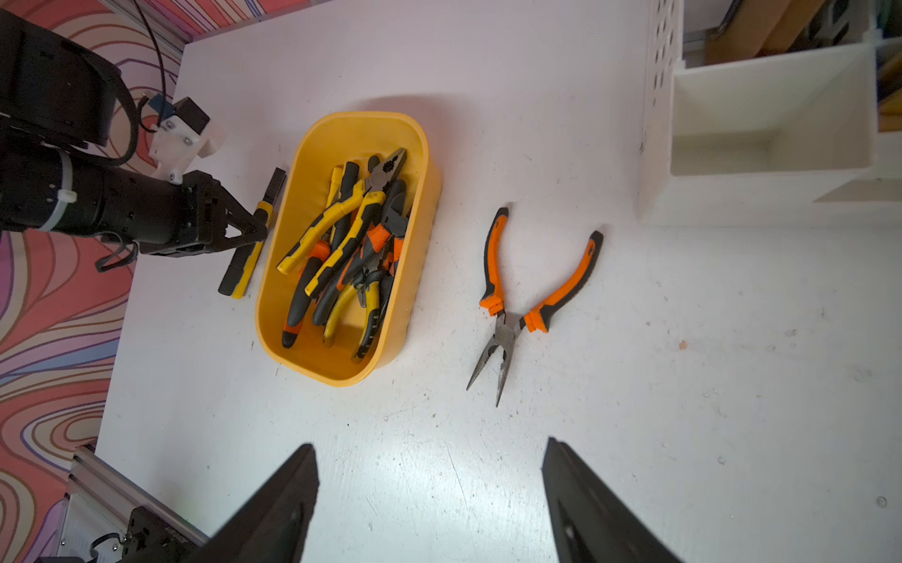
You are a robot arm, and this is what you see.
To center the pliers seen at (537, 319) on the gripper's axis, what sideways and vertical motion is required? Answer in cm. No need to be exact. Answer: Right: 8 cm, then down: 6 cm
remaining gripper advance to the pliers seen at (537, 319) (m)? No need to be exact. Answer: Approximately 0.17 m
